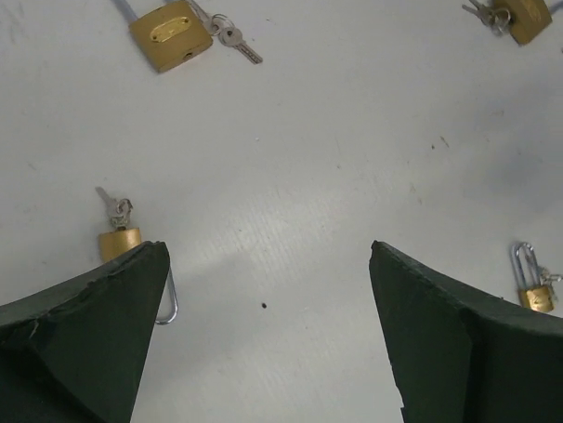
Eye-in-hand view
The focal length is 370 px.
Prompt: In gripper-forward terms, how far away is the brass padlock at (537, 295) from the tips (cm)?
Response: Roughly 8.5 cm.

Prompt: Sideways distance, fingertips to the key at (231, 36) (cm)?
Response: Left 3.5 cm.

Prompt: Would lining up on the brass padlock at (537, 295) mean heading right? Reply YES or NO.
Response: YES.

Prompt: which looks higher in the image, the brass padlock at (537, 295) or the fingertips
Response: The fingertips.

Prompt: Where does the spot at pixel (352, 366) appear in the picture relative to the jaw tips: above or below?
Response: Below.

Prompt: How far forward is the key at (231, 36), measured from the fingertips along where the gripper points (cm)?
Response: Roughly 25.0 cm.

